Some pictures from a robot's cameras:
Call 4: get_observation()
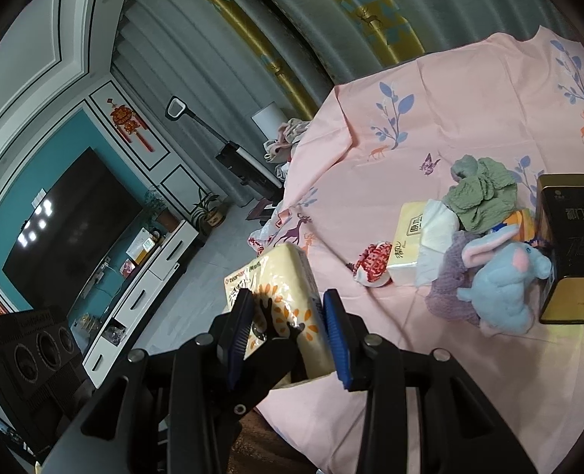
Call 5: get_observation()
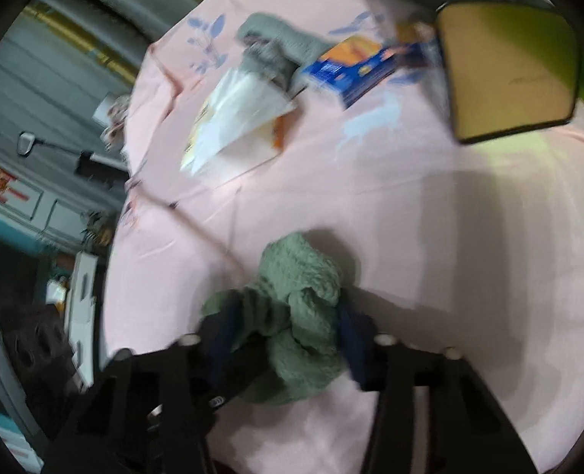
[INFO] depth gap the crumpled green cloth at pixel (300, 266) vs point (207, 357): 0.05 meters
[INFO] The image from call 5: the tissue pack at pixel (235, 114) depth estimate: 0.15 meters
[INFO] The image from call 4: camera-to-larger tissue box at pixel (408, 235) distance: 0.28 meters
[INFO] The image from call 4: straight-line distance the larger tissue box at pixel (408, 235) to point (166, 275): 2.16 meters
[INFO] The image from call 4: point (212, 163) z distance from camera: 2.06 meters
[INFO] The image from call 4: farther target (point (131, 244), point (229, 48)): point (131, 244)
